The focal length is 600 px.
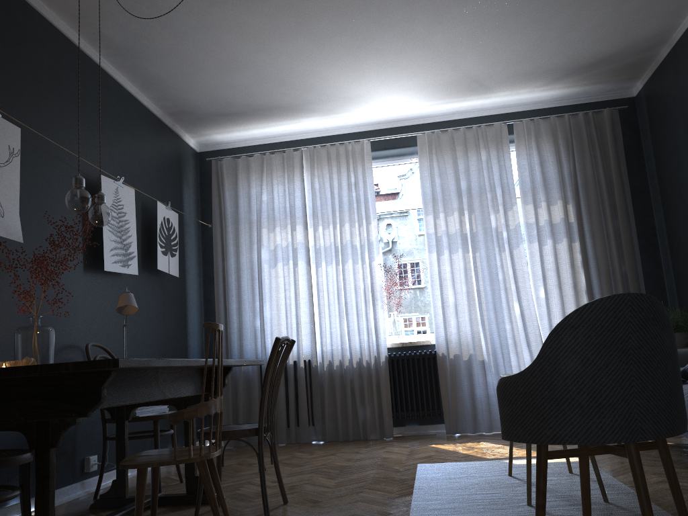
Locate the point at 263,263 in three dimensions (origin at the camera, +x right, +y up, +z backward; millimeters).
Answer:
(-771, 43, -5721)

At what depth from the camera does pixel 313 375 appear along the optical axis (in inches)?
214

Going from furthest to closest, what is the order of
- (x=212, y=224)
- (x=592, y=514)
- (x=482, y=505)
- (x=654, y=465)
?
(x=212, y=224)
(x=654, y=465)
(x=482, y=505)
(x=592, y=514)

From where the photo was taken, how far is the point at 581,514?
2366 millimetres

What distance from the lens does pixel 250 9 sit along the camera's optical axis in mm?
3898

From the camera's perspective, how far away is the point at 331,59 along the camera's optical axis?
15.1 feet

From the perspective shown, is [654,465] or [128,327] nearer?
[654,465]

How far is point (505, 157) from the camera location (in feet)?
18.0

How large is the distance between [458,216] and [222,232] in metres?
2.26

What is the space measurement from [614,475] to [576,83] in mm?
3616

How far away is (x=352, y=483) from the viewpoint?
336 cm

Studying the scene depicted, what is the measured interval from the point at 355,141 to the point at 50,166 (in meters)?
2.88

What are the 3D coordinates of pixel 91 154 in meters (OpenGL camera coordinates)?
(-1.75, 0.78, -4.12)

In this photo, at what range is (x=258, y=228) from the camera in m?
5.73

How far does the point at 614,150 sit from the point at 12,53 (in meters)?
4.72

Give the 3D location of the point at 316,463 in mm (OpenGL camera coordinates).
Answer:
(-196, -1374, -4182)

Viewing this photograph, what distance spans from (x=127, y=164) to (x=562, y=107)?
3.97 meters

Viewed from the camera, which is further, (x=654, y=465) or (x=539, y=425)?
(x=654, y=465)

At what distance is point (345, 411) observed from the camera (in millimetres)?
5362

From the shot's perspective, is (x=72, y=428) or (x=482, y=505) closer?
(x=482, y=505)

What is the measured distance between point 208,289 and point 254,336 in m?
0.74

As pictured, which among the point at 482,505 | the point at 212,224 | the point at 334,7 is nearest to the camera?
the point at 482,505

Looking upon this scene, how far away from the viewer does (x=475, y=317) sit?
5.26 m
